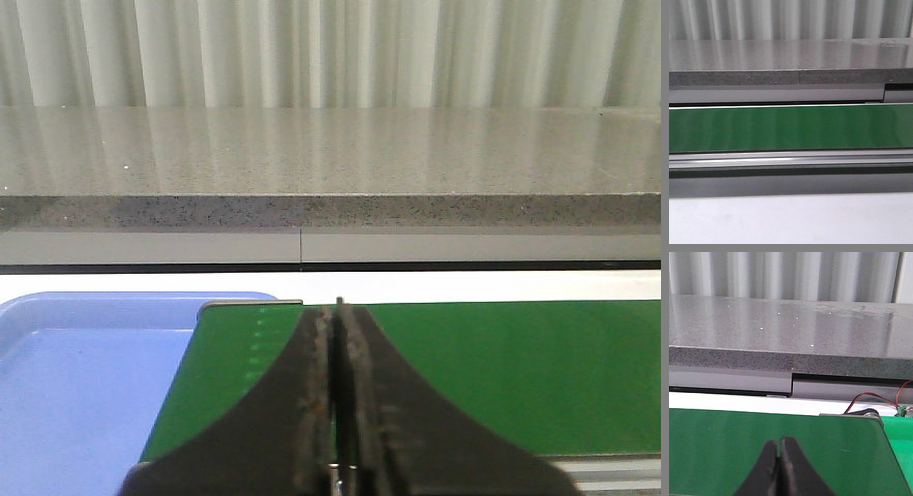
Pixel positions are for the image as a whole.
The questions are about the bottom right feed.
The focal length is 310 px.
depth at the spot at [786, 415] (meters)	0.382
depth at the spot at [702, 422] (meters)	0.361
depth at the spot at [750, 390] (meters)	0.585
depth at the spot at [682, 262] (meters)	1.017
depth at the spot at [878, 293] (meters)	1.031
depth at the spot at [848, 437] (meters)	0.338
